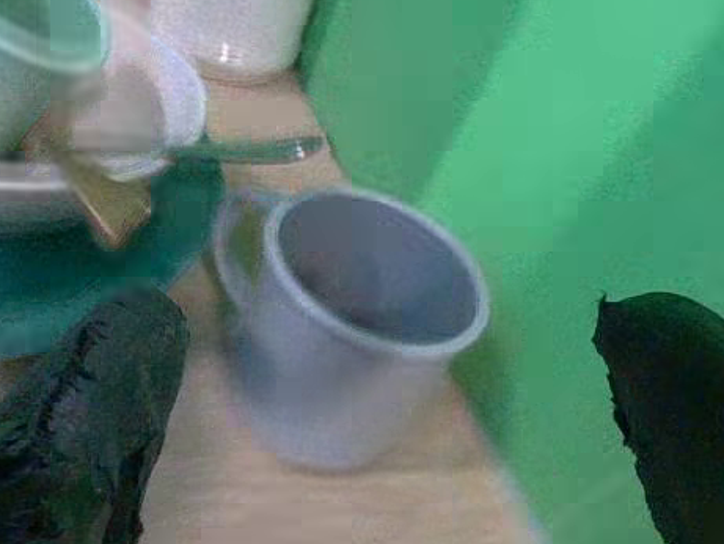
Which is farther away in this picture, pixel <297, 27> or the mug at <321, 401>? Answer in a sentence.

Seen from the camera, of pixel <297, 27> and the mug at <321, 401> the further one is pixel <297, 27>.

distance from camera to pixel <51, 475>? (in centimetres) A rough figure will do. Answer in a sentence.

The range from the camera to pixel <51, 475> is 6 centimetres.

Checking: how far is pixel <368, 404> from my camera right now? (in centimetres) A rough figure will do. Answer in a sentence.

The range from the camera to pixel <368, 404> is 21 centimetres.

